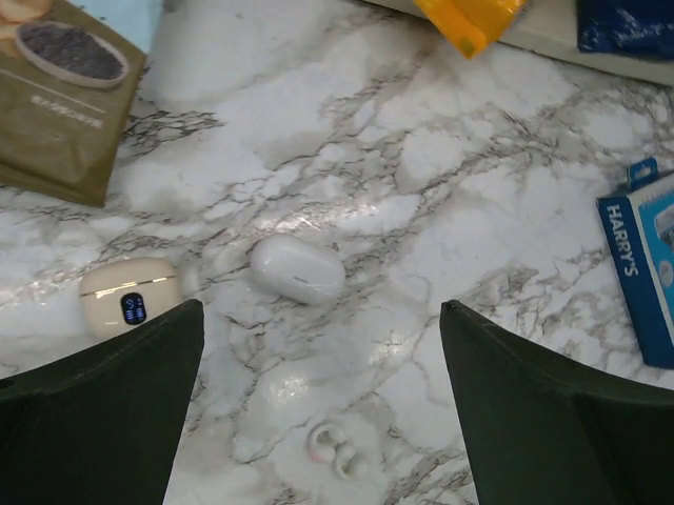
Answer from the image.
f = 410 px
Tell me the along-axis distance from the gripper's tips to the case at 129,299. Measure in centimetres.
5.0 cm
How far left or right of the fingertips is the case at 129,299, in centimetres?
11.4 cm left
